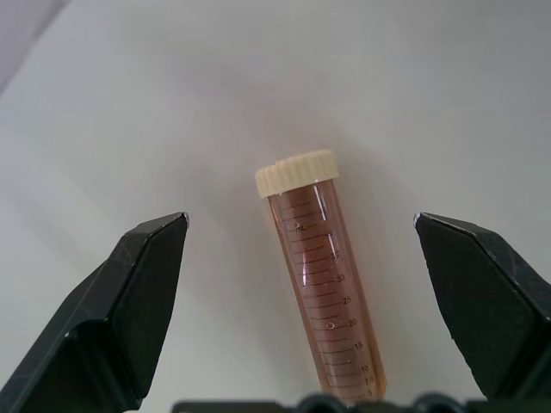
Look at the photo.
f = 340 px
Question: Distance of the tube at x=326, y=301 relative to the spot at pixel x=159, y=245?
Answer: 8.0 cm

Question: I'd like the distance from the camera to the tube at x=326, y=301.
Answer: 13.6 cm

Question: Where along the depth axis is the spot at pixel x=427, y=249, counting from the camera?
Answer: 9.6 cm

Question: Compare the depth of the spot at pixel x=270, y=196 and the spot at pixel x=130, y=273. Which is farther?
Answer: the spot at pixel x=270, y=196

